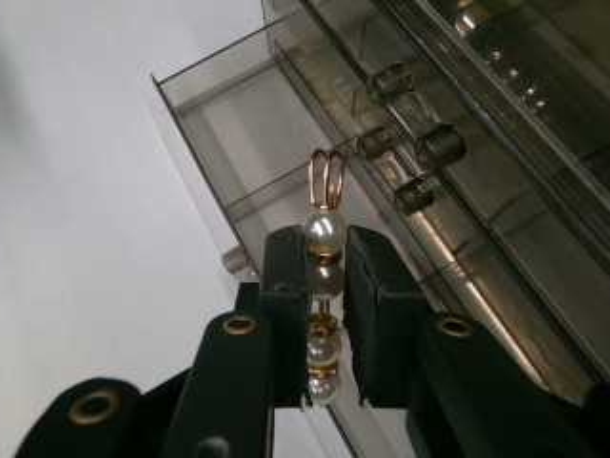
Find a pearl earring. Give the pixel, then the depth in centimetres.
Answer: (x=323, y=250), 10 cm
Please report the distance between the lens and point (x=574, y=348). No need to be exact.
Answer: Seen from the camera, point (x=574, y=348) lies at a depth of 12 cm.
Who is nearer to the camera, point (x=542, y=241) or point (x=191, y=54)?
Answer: Of point (x=542, y=241) and point (x=191, y=54), nearest the camera position is point (x=542, y=241).
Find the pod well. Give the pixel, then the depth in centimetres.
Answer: I can't find the pod well in this picture.
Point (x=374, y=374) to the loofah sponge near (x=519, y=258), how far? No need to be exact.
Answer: This image doesn't seem to have a loofah sponge in it.
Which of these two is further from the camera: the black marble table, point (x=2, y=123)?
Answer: The camera can't see the black marble table from here.
